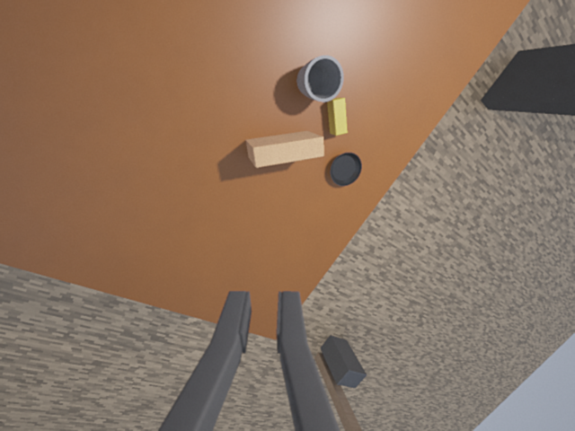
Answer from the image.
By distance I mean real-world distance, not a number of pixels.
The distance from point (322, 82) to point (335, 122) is 0.06 meters.
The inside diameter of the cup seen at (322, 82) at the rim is 0.05 meters.
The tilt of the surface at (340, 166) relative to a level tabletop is 0°.
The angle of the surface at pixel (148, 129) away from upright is 90°.
